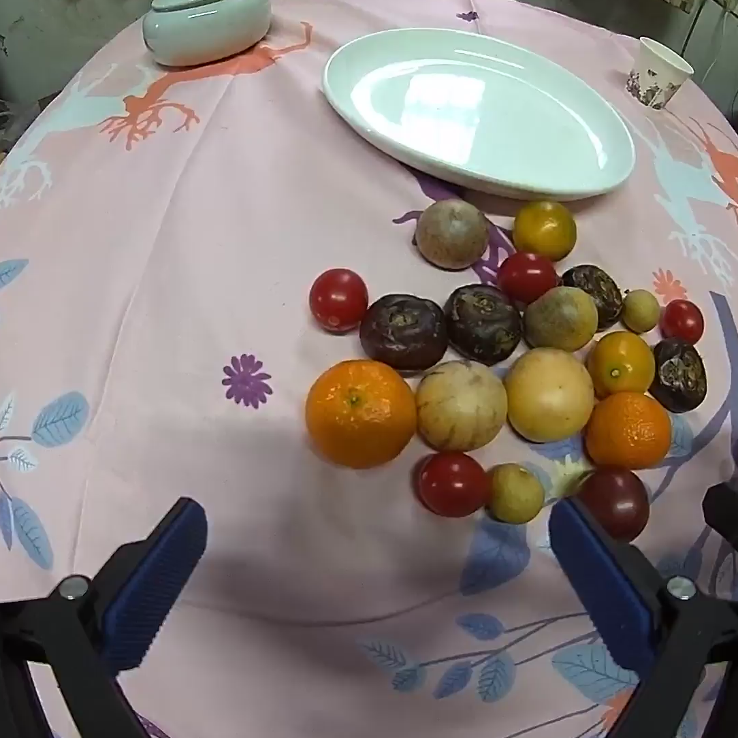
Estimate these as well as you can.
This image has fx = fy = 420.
- Give the depth of the dark purple fruit at <402, 329> relative to the camera.
- 7.5 in
- To grasp the orange at <360, 406>, what opening width is needed?
- 1.7 in
- Of the two, the white plate and the orange at <360, 406>, which is closest to the camera?
- The orange
